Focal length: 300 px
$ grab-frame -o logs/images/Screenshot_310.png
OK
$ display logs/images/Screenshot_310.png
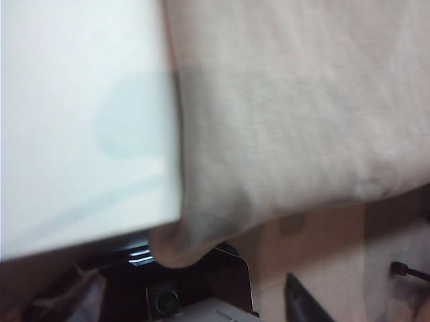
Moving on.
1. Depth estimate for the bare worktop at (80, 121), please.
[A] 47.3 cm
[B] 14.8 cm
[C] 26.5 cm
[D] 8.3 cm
[D]
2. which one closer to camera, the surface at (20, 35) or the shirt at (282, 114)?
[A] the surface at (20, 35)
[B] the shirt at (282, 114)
[A]
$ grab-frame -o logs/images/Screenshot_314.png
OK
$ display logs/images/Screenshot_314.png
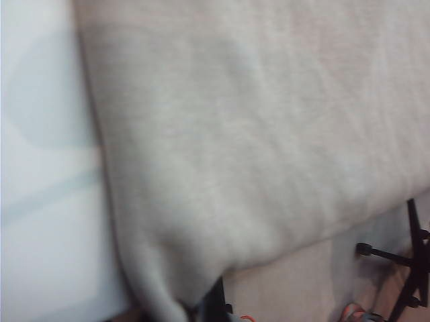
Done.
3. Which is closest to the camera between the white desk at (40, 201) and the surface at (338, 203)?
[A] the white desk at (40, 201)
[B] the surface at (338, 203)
[A]
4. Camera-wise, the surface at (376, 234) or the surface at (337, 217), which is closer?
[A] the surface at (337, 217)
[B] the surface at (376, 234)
[A]
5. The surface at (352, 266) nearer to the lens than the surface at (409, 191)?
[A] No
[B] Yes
[A]
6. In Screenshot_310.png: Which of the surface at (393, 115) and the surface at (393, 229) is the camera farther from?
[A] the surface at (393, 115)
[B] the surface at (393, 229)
[B]
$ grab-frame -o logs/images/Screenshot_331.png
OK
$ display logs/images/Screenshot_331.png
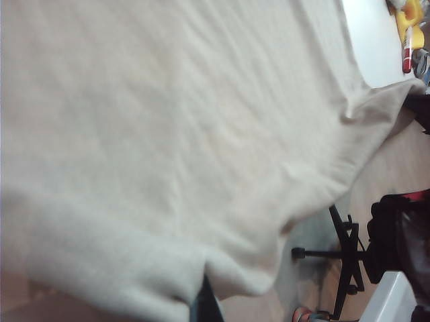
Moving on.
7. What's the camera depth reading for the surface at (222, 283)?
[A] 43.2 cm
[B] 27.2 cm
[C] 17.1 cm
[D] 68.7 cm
[C]
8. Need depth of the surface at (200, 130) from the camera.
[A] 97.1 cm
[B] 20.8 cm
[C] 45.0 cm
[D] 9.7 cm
[B]
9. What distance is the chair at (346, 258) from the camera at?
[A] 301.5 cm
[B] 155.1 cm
[B]
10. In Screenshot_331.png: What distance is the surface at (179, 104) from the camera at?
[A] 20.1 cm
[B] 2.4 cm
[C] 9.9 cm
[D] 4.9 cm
[A]
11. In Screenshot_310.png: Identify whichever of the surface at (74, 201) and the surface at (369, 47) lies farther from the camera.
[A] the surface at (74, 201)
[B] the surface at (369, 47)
[B]
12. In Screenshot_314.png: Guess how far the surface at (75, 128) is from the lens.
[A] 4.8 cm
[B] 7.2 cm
[B]
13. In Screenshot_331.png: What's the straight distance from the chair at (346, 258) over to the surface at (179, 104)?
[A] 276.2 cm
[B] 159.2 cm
[B]
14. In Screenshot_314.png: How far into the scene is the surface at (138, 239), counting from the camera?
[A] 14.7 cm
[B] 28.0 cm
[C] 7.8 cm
[C]
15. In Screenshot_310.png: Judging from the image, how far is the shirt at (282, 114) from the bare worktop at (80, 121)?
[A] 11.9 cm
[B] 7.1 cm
[B]
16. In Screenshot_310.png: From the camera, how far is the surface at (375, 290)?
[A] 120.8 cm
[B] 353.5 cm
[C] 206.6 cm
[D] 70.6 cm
[A]
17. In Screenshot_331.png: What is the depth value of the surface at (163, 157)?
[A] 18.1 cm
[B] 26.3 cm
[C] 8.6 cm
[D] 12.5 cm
[A]
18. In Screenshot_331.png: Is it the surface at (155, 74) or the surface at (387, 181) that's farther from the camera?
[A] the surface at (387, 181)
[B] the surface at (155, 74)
[A]
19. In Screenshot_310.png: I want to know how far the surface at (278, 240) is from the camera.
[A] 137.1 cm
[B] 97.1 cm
[B]
